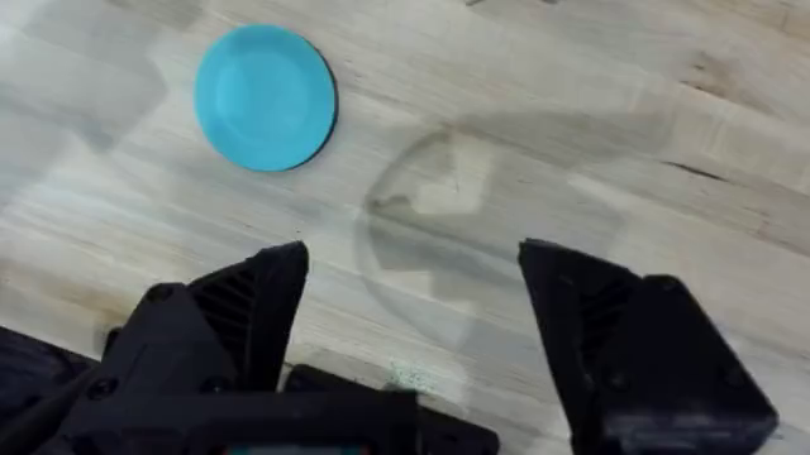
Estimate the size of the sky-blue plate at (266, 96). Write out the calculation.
Real size ≈ 11.3 cm
Opposite edges: (265, 25), (265, 169)
Size in the image = 169 - 25 = 144 px
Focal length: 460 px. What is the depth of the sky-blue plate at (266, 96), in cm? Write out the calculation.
Depth = focal length · real size / size in the image = 460 · 11.3 / 144 = 36.1 cm
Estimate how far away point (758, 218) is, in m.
0.37
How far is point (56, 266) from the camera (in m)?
0.42
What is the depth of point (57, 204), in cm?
40.7
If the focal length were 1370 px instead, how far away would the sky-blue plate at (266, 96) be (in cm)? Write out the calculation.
Depth = focal length · real size / size in the image = 1370 · 11.3 / 144 = 107.5 cm
